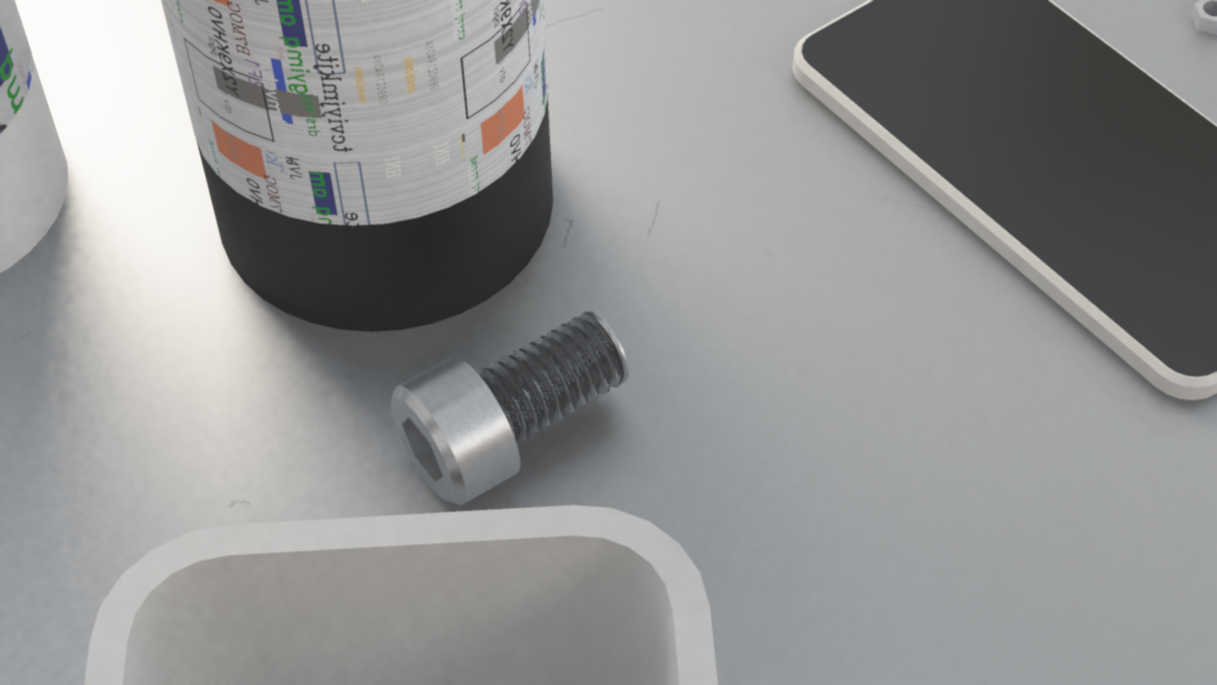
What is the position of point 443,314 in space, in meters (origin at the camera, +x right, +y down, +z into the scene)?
(-0.041, -0.007, 0.504)

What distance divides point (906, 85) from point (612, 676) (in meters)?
0.21

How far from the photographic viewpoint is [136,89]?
557 mm

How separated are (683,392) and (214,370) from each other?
4.55 inches

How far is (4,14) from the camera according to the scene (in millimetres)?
482

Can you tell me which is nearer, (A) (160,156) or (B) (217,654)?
(B) (217,654)

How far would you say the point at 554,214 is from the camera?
0.53 metres

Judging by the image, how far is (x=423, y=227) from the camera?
0.48m

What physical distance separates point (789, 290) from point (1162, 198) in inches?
3.90

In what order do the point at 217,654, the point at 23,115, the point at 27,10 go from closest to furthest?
the point at 217,654
the point at 23,115
the point at 27,10

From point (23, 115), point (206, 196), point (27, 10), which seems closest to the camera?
point (23, 115)

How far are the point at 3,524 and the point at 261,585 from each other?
12.7 centimetres

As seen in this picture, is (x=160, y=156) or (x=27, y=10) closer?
(x=160, y=156)

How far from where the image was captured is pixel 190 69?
456 millimetres

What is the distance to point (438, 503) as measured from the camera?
1.545 ft

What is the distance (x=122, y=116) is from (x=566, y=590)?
9.47 inches

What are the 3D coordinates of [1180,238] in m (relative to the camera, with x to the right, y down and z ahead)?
(0.144, -0.026, 0.508)

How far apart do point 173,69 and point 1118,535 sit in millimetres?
285

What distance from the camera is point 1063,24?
1.826ft

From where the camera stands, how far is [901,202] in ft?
1.73

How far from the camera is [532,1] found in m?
0.46

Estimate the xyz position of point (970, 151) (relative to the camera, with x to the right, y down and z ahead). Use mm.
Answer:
(95, -50, 527)
